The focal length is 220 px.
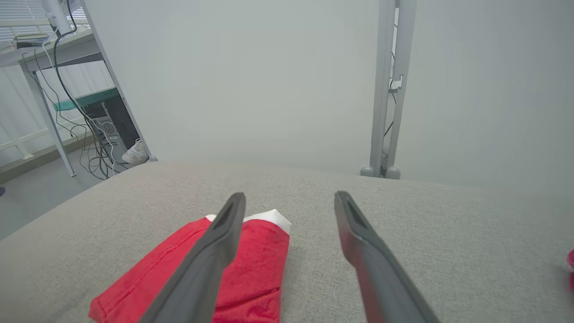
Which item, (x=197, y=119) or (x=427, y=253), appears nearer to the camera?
(x=427, y=253)

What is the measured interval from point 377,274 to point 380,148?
65.2 cm

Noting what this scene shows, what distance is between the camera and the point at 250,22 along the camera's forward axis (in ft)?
2.029

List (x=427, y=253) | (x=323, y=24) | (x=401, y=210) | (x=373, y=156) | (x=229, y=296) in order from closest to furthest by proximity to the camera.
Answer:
(x=229, y=296) < (x=427, y=253) < (x=401, y=210) < (x=323, y=24) < (x=373, y=156)

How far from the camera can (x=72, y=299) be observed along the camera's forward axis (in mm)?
249

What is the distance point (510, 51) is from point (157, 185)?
0.806 m

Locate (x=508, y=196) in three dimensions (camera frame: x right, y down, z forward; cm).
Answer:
(33.7, 5.5, 32.4)

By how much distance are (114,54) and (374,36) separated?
3.103ft

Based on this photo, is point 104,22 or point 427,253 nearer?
point 427,253

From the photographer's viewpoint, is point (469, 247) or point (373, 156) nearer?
point (469, 247)

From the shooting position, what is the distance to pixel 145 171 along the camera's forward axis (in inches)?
22.22

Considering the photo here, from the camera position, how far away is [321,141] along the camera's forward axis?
0.711 m

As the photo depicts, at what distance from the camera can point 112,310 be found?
182 millimetres

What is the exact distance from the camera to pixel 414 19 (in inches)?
19.55

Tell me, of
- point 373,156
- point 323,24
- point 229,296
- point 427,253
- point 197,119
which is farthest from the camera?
point 197,119

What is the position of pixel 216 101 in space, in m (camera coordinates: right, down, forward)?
(-0.246, -0.208, 0.781)

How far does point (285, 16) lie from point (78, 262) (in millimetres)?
661

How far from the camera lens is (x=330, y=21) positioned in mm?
551

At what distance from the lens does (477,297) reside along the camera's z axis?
0.637 feet

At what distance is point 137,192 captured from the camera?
0.453 meters

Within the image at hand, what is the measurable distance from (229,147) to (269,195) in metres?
0.529

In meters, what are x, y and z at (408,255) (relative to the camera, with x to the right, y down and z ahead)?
(0.135, 0.105, 0.243)

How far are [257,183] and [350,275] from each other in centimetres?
24.3
